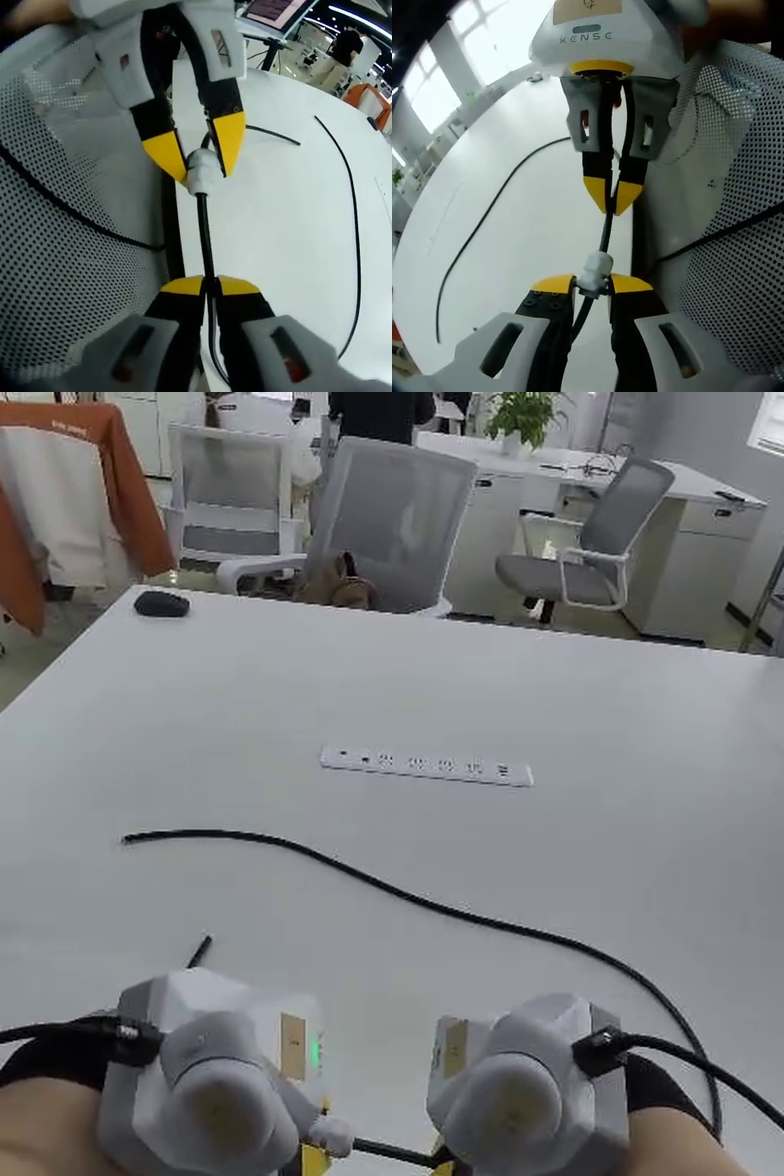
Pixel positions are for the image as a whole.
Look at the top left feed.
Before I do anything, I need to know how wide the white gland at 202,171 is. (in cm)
2.3 cm
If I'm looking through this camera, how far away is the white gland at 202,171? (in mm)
106 mm
